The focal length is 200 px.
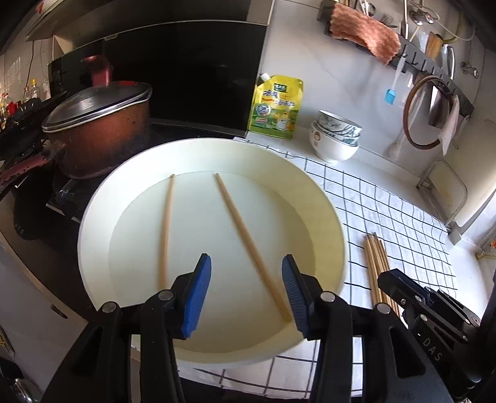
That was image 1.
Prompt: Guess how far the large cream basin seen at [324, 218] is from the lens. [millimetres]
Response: 237 mm

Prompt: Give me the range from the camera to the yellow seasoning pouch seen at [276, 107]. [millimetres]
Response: 483 mm

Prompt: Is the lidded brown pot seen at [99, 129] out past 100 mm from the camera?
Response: yes

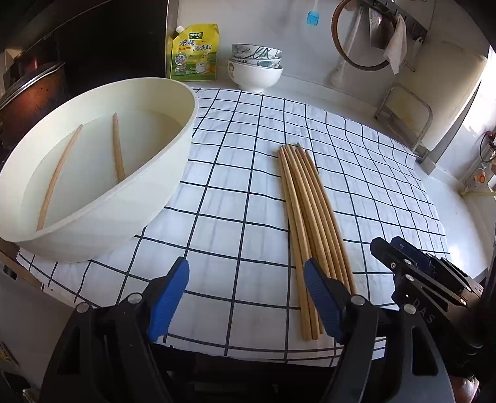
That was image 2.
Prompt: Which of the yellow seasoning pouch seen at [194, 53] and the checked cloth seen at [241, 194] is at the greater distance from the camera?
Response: the yellow seasoning pouch

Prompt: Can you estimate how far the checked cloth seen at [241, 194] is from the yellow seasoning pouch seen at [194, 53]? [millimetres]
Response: 453 mm

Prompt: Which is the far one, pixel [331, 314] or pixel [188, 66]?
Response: pixel [188, 66]

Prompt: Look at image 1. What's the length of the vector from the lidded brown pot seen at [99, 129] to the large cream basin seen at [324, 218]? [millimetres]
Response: 307 mm

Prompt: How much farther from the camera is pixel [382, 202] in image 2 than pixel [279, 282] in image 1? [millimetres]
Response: 50 mm

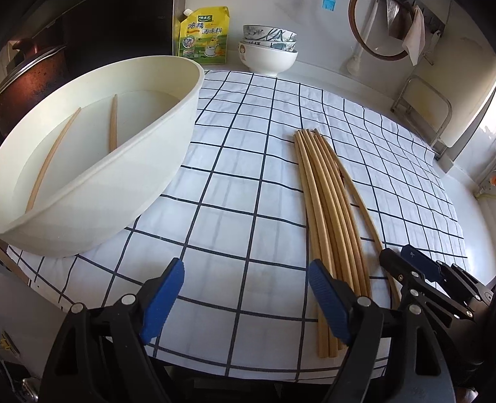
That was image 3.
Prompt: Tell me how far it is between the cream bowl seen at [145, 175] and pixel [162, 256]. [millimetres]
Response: 61 mm

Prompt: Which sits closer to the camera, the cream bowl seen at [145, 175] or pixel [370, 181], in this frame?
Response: the cream bowl seen at [145, 175]

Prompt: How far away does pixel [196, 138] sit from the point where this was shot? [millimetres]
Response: 213 mm

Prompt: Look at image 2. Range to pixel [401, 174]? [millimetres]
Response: 324 mm

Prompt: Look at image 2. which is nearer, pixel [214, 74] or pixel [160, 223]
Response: pixel [160, 223]

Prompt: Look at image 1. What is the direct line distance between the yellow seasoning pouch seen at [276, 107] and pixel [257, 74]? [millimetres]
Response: 121 mm

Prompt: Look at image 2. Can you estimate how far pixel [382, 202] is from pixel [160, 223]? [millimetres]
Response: 306 mm

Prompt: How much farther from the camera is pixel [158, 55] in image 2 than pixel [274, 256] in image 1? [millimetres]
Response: 120 mm

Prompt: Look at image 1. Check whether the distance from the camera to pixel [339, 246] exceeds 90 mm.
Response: yes

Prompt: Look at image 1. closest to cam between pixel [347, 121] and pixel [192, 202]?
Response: pixel [192, 202]

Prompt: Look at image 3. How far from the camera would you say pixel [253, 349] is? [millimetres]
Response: 99 mm

